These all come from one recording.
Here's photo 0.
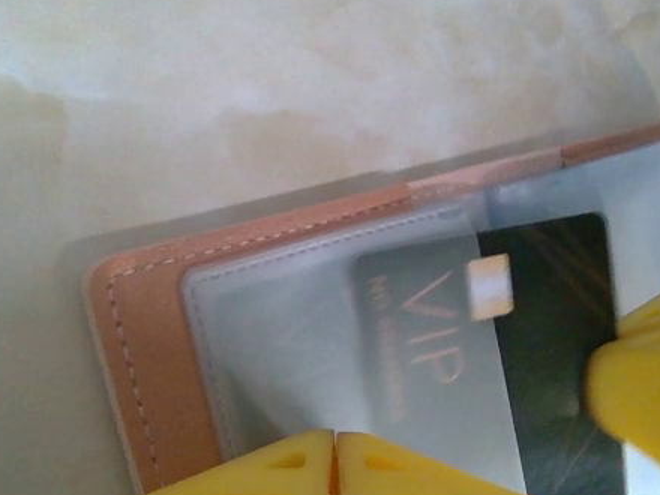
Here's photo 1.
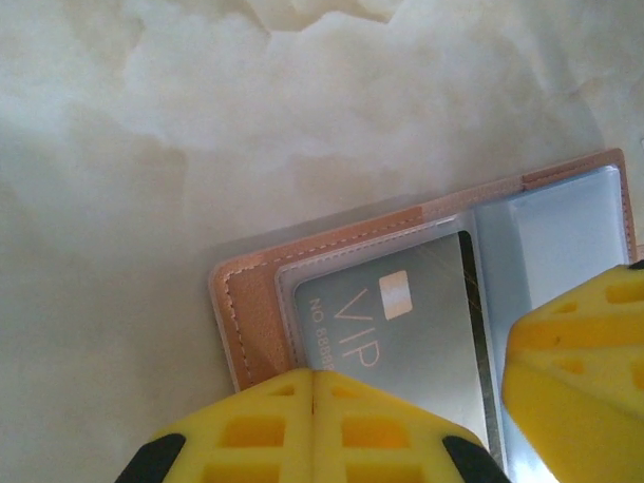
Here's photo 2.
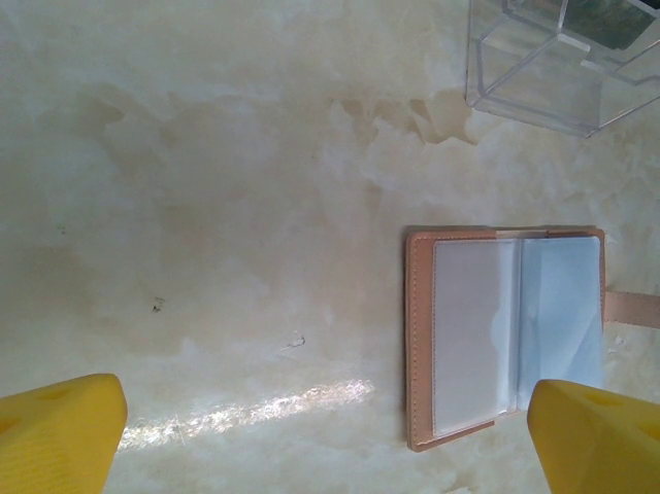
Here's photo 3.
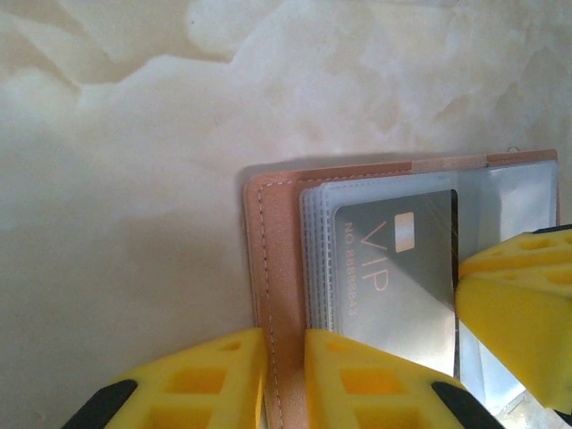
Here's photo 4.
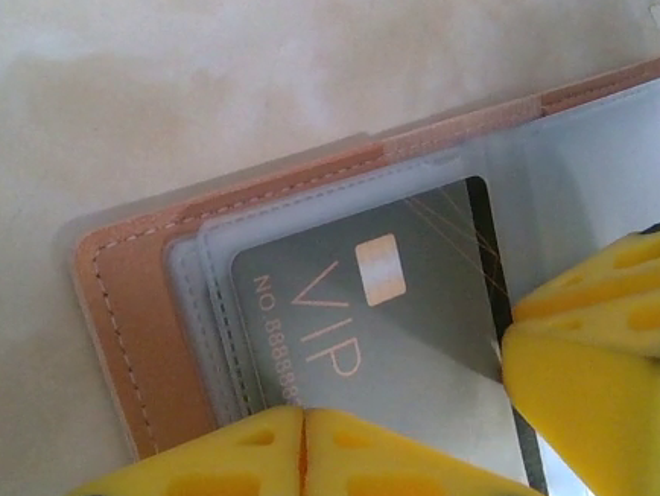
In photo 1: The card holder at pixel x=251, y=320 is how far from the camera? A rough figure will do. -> 0.09m
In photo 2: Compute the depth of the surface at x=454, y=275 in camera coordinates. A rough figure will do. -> 0.20m
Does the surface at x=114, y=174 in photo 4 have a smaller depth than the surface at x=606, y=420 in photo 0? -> Yes
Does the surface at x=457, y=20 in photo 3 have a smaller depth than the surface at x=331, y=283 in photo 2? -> Yes
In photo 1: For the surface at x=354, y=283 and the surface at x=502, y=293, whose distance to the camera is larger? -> The surface at x=502, y=293
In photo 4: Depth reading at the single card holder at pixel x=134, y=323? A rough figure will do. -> 0.09m
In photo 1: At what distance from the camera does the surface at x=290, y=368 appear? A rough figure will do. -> 0.10m
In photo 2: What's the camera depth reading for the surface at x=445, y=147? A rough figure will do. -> 0.20m
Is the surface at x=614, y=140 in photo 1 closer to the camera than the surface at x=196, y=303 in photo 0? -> No
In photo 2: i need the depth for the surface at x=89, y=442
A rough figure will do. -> 0.08m
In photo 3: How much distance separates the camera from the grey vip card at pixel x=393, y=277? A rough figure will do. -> 0.10m
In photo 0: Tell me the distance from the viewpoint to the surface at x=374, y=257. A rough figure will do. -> 0.10m
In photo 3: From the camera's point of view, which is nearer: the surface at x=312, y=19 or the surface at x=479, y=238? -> The surface at x=312, y=19
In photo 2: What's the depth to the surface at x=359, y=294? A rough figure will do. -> 0.18m
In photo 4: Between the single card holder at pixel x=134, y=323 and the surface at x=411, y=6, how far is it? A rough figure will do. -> 0.08m
